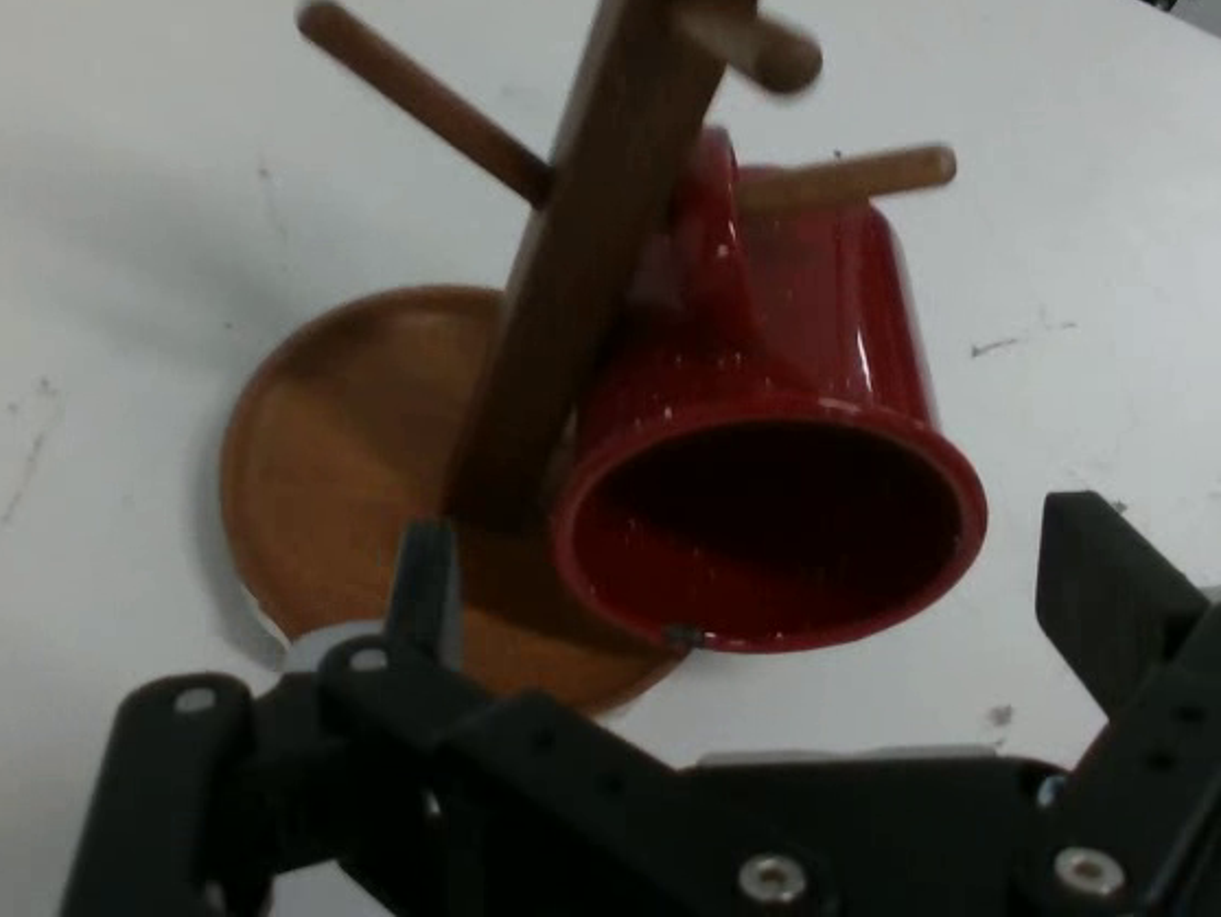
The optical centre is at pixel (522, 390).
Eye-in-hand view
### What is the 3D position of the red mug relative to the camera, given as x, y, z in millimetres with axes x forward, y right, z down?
[368, 68, 29]

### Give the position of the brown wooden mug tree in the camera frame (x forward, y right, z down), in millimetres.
[395, -30, 3]

